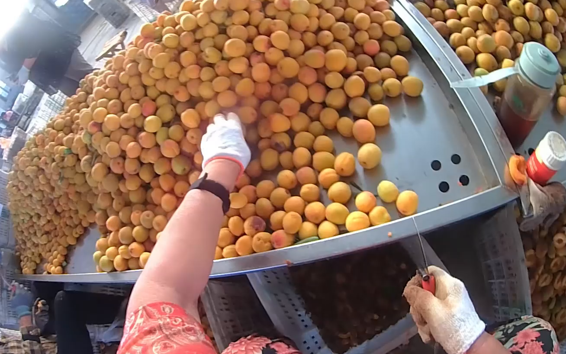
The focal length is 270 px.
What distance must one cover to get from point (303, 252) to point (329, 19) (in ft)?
1.526

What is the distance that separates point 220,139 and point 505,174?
0.465 m

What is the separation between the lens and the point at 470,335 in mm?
197

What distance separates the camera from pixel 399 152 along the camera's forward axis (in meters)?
0.441

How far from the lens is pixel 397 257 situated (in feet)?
2.099

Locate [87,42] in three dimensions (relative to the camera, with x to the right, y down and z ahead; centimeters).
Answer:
(-374.6, -264.3, 360.2)

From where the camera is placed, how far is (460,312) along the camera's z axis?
219mm

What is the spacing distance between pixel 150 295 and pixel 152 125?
1.374ft

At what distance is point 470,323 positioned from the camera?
0.207 m

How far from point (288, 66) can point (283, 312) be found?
0.536 meters

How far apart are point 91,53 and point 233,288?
15.120ft

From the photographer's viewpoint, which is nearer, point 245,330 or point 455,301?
point 455,301

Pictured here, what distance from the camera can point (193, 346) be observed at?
182 mm

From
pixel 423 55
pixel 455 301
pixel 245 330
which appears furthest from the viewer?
pixel 245 330

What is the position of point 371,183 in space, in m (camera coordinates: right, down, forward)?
(0.153, 0.010, 0.445)

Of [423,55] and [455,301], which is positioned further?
[423,55]

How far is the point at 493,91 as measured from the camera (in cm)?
38.2

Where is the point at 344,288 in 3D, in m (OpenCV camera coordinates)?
(0.169, 0.298, 0.658)

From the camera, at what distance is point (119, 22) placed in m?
3.279

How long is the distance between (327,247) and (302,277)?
17.03 inches

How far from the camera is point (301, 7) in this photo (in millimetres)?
466

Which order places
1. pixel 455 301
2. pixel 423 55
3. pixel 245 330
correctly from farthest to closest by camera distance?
pixel 245 330 > pixel 423 55 > pixel 455 301

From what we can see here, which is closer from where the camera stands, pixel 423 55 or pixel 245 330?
pixel 423 55
